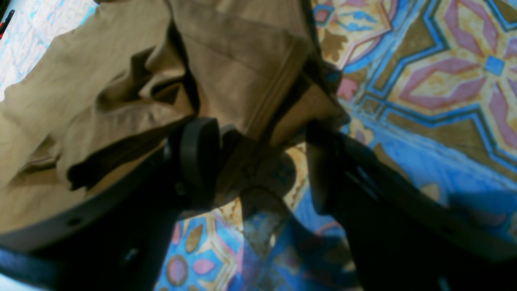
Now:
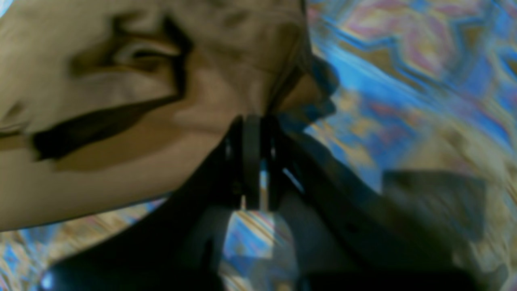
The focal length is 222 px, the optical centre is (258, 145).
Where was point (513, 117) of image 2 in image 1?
out of view
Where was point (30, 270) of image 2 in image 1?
out of view
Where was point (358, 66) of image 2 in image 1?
[448, 160]
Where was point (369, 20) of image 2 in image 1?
[457, 96]
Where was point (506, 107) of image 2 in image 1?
out of view
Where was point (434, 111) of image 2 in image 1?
out of view
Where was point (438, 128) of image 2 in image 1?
out of view
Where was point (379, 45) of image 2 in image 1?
[478, 130]
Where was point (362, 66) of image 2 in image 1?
[455, 159]
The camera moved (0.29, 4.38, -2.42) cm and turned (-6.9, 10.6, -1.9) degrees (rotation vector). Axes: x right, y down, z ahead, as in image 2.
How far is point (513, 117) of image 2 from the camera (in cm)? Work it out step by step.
In image 1: out of view, so can't triangulate
Depth by eye ≈ 11.1 cm
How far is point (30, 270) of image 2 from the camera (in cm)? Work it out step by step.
In image 1: out of view, so can't triangulate
Depth by eye ≈ 17.7 cm
